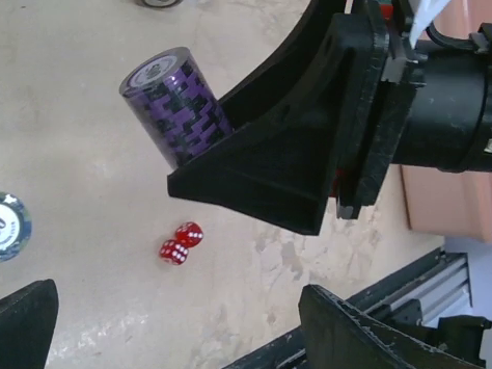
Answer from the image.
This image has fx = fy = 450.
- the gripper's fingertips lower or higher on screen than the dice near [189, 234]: lower
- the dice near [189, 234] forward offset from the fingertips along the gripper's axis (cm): 17.2
